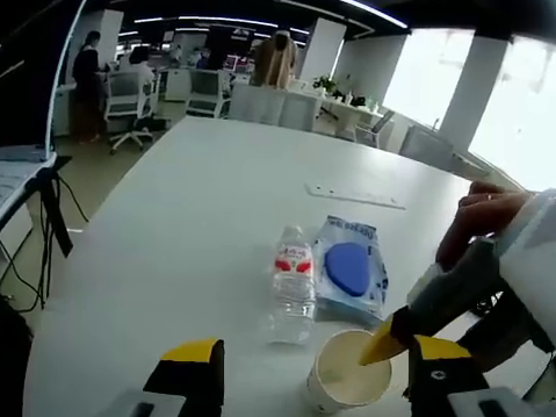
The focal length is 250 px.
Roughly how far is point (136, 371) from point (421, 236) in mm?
610

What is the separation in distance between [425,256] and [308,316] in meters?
0.344

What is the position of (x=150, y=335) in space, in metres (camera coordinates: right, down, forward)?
(-0.151, 0.135, 0.222)

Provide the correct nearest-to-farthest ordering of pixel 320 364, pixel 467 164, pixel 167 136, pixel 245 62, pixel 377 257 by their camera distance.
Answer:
pixel 320 364 < pixel 377 257 < pixel 167 136 < pixel 467 164 < pixel 245 62

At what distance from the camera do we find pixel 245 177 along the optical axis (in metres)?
0.578

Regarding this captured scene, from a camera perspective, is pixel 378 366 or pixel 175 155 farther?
pixel 175 155

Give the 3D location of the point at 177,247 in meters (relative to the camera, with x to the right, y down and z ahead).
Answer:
(-0.155, 0.056, 0.345)

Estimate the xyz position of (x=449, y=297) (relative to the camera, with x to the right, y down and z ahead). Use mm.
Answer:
(96, 50, 106)

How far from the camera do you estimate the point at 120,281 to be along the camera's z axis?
0.270m

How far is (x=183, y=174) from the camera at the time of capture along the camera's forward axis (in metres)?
0.538

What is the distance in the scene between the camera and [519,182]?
5.057 ft

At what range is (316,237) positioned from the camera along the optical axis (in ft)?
1.413

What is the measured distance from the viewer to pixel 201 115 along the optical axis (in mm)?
2506

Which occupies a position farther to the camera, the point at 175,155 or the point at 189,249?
the point at 175,155

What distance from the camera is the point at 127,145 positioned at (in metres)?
2.563

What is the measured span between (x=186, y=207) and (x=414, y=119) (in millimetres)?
3911

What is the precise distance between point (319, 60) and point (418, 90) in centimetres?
287.7

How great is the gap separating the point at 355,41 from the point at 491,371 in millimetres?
7155

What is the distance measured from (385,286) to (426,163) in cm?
219.7

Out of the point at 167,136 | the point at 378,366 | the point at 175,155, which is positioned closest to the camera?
the point at 378,366

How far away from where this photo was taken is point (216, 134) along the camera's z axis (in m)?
0.831

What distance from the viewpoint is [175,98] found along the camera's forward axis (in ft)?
15.265
